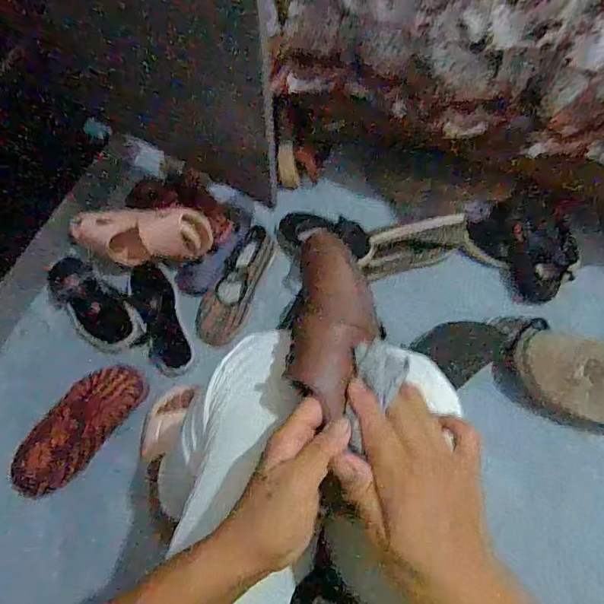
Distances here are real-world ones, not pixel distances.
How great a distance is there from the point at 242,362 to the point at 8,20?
643mm

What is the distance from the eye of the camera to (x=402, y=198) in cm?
87.0

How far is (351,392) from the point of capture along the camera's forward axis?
0.320 m

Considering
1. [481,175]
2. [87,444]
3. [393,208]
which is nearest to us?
[87,444]

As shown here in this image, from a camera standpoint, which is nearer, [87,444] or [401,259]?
[87,444]

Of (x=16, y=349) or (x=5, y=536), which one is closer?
(x=5, y=536)

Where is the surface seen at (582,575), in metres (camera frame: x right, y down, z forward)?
(0.423, 0.413, 0.678)

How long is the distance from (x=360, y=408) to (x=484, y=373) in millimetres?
534

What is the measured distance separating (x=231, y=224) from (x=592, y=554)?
31.44 inches

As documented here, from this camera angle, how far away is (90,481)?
71.0 cm

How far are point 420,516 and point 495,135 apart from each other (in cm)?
65.5

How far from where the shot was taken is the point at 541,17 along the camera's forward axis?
0.570 metres

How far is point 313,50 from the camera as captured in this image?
736 millimetres

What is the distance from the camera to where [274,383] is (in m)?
0.378

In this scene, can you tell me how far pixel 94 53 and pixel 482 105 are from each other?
24.75 inches

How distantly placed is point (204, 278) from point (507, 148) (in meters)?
0.561

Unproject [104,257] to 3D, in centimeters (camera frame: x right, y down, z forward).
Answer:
(-37.5, -8.4, 85.3)

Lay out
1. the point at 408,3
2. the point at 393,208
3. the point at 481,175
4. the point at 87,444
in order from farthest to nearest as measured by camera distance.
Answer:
the point at 393,208 → the point at 481,175 → the point at 87,444 → the point at 408,3

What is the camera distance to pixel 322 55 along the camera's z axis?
74.2cm

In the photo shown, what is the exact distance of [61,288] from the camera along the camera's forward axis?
83.5cm

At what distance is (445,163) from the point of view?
801mm

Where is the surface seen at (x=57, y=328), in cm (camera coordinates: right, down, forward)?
(-45.4, 4.9, 83.4)

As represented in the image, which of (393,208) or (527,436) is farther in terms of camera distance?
(393,208)
